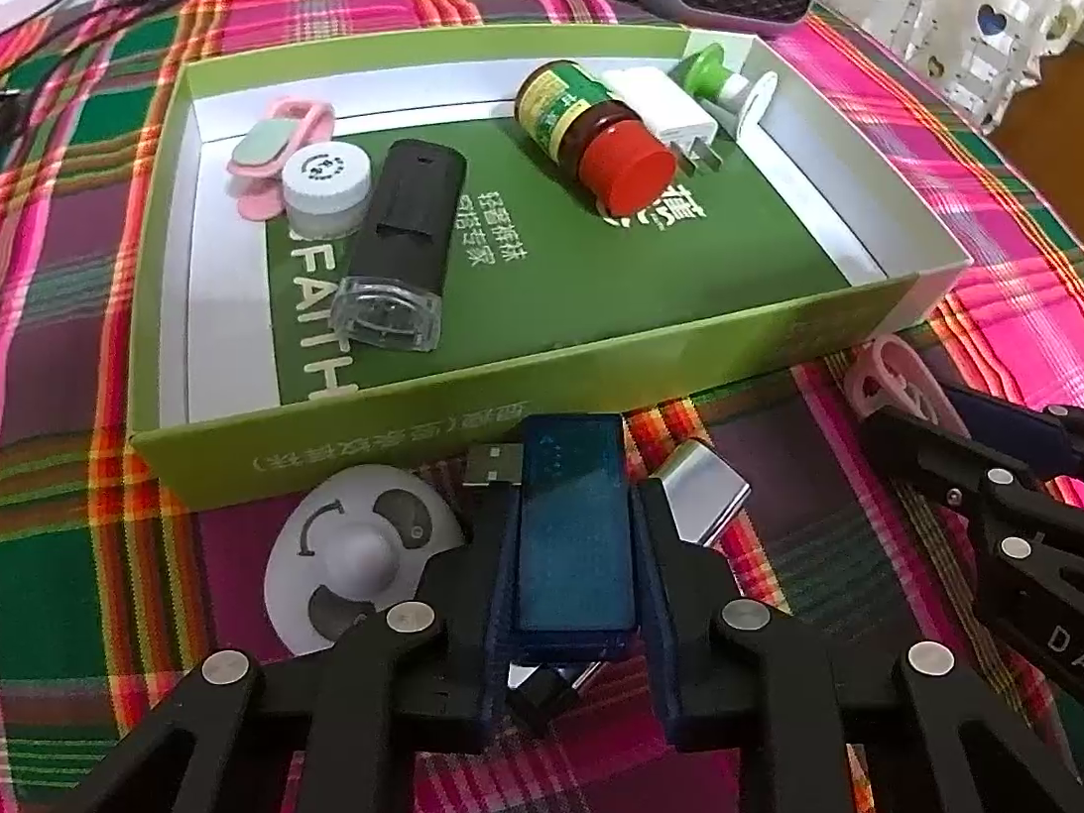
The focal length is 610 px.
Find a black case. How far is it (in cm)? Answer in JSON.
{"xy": [407, 243], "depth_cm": 14.7}
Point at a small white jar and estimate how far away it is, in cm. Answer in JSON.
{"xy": [327, 183], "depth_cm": 15.9}
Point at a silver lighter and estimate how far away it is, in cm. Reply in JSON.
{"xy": [704, 496], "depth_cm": 13.6}
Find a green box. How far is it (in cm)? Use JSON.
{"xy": [392, 421], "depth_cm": 11.5}
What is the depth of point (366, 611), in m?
0.10
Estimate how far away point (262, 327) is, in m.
0.15
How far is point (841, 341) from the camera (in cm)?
17.6
